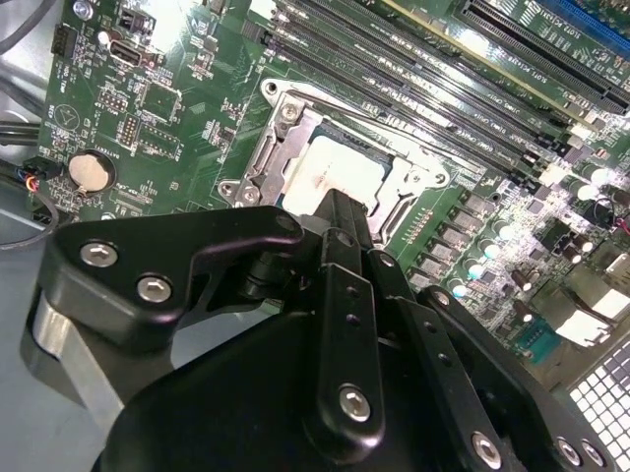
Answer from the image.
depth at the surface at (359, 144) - 18.8 cm.
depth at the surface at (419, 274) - 21.8 cm.
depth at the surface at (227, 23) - 17.2 cm.
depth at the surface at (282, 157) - 19.1 cm.
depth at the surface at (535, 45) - 16.3 cm.
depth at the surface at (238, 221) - 10.4 cm.
